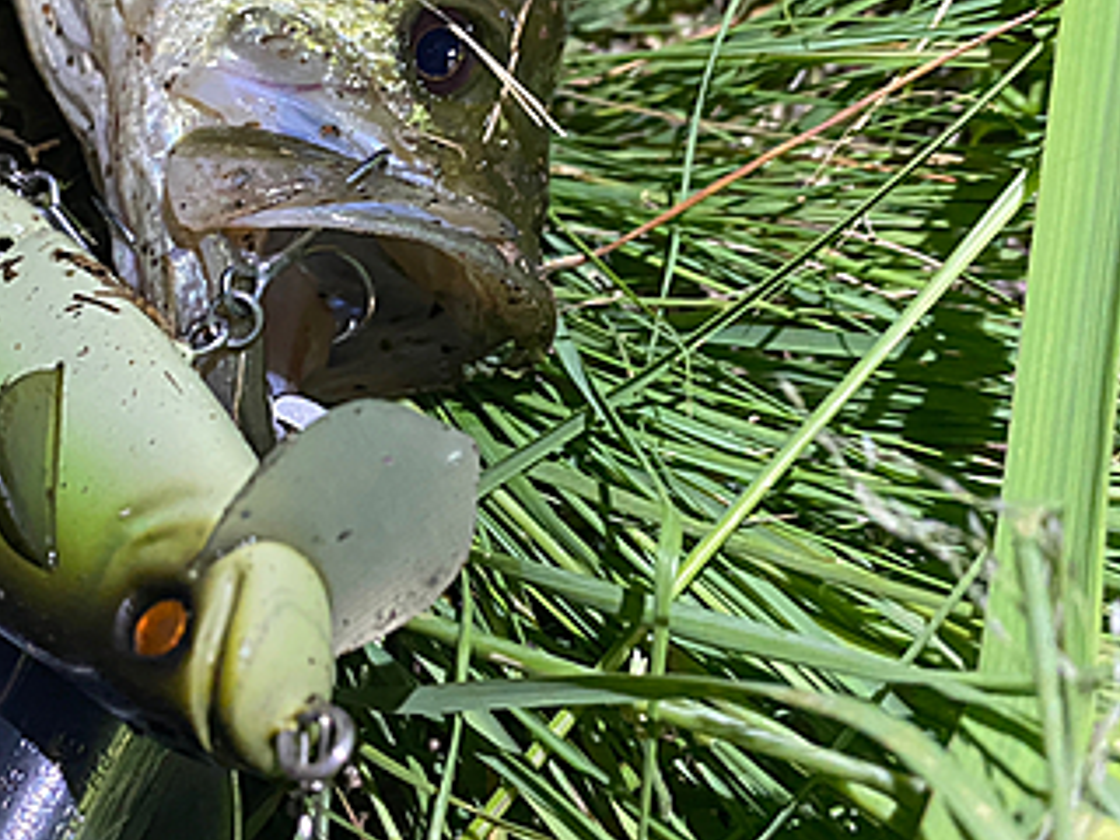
Determine whether the lure propeller blade at 365,512 is wider than 40 millimetres. Write 1 for yes and 0 for no.
0
How far does the twig at 789,145 extend at its longest in mm? Number only.
107
Out of the fishing lure at 124,470 and the twig at 789,145, which one is the farther away?
twig
